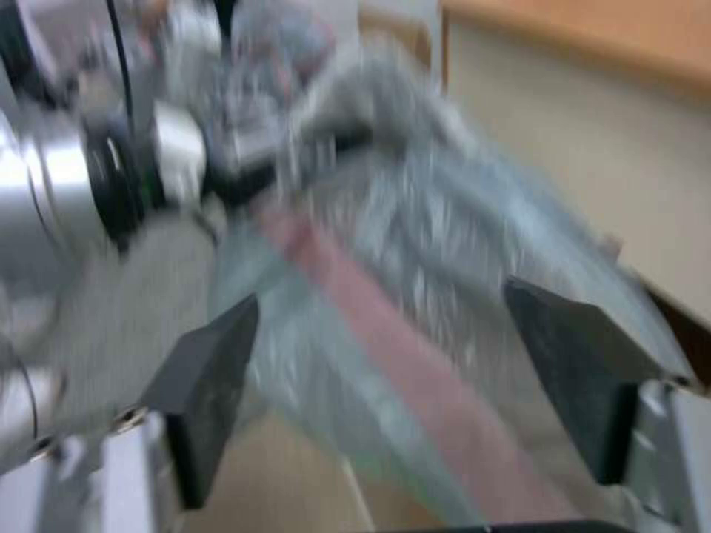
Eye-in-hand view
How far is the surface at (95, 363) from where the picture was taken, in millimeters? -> 841 millimeters.
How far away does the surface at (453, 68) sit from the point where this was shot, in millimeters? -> 493 millimeters.
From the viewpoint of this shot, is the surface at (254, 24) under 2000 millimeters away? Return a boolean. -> True
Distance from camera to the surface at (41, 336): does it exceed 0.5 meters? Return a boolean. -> True
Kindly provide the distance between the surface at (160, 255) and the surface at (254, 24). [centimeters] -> 66.7 centimeters.
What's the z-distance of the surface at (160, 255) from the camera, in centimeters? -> 101.9 centimeters.
